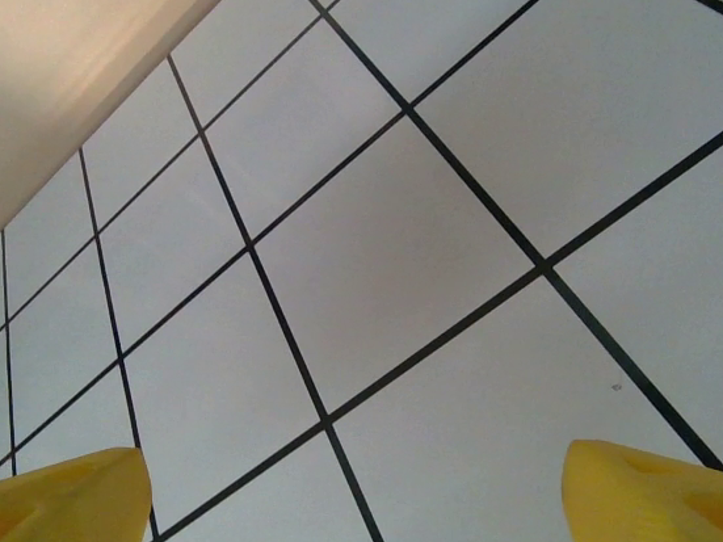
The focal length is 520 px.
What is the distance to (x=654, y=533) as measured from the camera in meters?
0.067

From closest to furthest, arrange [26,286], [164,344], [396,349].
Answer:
[396,349] < [164,344] < [26,286]

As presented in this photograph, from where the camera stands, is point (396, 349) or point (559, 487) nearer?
point (559, 487)

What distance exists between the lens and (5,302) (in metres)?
0.364

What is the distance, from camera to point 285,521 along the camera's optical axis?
0.638 feet

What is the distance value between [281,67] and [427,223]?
5.84 inches

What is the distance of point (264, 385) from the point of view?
0.223 m

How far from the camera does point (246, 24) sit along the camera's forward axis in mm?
331

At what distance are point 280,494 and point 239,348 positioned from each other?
6.8cm

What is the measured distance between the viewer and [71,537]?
0.223 ft

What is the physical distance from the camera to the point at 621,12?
0.664 ft

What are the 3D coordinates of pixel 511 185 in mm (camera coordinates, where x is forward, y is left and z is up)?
(199, -57, 32)

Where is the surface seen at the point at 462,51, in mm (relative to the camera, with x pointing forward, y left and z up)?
(235, -45, 98)

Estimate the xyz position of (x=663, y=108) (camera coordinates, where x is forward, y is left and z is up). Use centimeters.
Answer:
(18.1, -10.3, 5.6)

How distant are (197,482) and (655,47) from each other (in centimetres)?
25.0

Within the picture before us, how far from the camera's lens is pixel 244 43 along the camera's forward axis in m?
0.324

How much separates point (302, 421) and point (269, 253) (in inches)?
3.27

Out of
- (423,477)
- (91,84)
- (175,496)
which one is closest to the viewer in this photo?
(423,477)

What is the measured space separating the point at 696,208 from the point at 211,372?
0.662 feet

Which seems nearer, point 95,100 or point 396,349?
point 396,349

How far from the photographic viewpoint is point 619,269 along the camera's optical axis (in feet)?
0.556

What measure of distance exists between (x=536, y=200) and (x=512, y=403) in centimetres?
7.4

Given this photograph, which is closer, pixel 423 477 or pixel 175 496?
pixel 423 477
